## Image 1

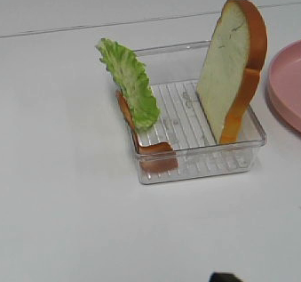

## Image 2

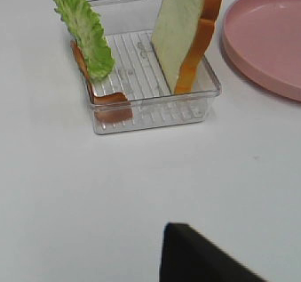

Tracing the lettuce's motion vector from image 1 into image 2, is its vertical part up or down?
Up
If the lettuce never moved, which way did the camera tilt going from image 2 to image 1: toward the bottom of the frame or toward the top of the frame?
Toward the top of the frame
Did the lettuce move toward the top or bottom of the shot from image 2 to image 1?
Bottom
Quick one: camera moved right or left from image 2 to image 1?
Left
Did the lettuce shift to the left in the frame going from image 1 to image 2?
Yes
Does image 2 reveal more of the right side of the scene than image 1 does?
Yes
